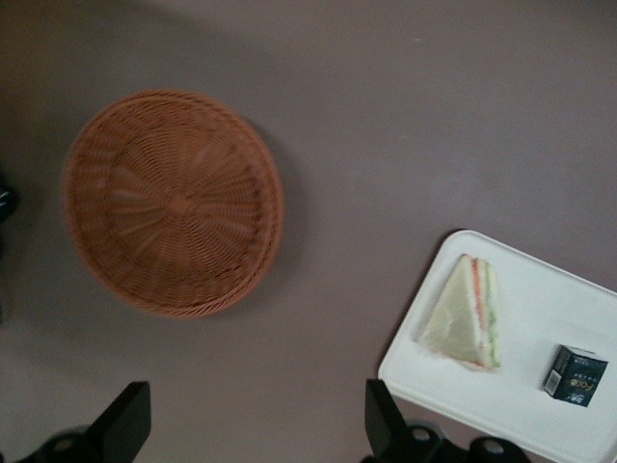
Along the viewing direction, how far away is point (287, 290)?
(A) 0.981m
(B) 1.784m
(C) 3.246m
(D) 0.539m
(D)
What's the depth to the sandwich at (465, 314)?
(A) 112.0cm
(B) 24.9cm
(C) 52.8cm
(C)
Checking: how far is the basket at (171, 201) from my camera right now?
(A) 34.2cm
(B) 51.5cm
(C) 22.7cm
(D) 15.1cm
(B)
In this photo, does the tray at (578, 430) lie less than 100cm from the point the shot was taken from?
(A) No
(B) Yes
(B)
